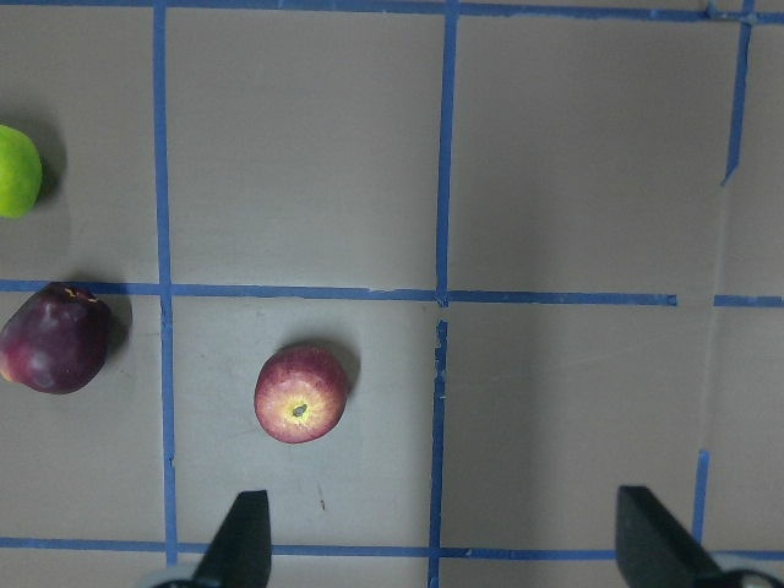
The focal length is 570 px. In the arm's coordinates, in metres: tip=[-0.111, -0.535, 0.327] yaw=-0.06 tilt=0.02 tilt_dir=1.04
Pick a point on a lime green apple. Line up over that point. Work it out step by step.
Lime green apple: at (20, 159)
Spot straight below the gripper: (408, 325)
Gap right in the image ≈ -0.295 m
Gap up in the image ≈ 0.141 m
Image right, in the arm's axes = (cos(yaw), sin(yaw)) = (cos(-0.06), sin(-0.06)) = (0.998, -0.060)
Image up, in the arm's axes = (-sin(yaw), cos(yaw)) = (0.060, 0.998)
Move = gap right × image right + gap up × image up = -0.295 × (0.998, -0.060) + 0.141 × (0.060, 0.998) = (-0.286, 0.158) m
Goal = tip + move = (-0.111, -0.535) + (-0.286, 0.158) = (-0.397, -0.377) m
Length of the move = √((-0.286)² + 0.158²) = 0.327 m
Lined up before the move (within 0.02 m)? 0.327 ≥ 0.02, so no
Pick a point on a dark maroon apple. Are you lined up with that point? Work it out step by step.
Dark maroon apple: at (55, 337)
Spot straight below the gripper: (408, 325)
Gap right in the image ≈ -0.268 m
Gap up in the image ≈ 0.006 m, after correcting for the viewing angle (in raw pixels, the point is below the landing spot)
Image right, in the arm's axes = (cos(yaw), sin(yaw)) = (cos(-0.06), sin(-0.06)) = (0.998, -0.060)
Image up, in the arm's axes = (-sin(yaw), cos(yaw)) = (0.060, 0.998)
Move = gap right × image right + gap up × image up = -0.268 × (0.998, -0.060) + 0.006 × (0.060, 0.998) = (-0.267, 0.022) m
Goal = tip + move = (-0.111, -0.535) + (-0.267, 0.022) = (-0.378, -0.513) m
Length of the move = √((-0.267)² + 0.022²) = 0.268 m
Lined up (within 0.02 m)? 0.268 ≥ 0.02, so no
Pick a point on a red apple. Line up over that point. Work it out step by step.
Red apple: at (300, 397)
Spot straight below the gripper: (408, 325)
Gap right in the image ≈ -0.085 m
Gap up in the image ≈ -0.045 m
Image right, in the arm's axes = (cos(yaw), sin(yaw)) = (cos(-0.06), sin(-0.06)) = (0.998, -0.060)
Image up, in the arm's axes = (-sin(yaw), cos(yaw)) = (0.060, 0.998)
Move = gap right × image right + gap up × image up = -0.085 × (0.998, -0.060) + (-0.045) × (0.060, 0.998) = (-0.088, -0.040) m
Goal = tip + move = (-0.111, -0.535) + (-0.088, -0.040) = (-0.199, -0.575) m
Length of the move = √((-0.088)² + (-0.040)²) = 0.097 m
Lined up before the move (within 0.02 m)? 0.097 ≥ 0.02, so no
